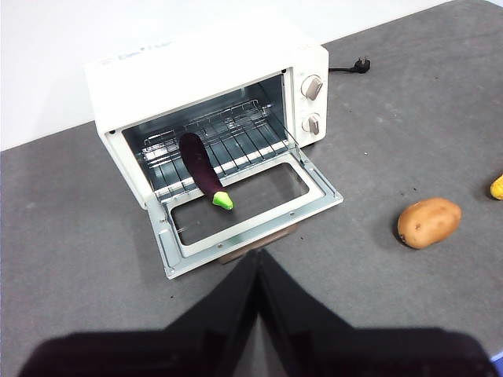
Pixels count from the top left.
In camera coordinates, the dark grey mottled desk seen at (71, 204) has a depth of 682 mm.
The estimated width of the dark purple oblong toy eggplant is 33 mm.
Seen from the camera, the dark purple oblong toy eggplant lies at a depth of 548 mm.
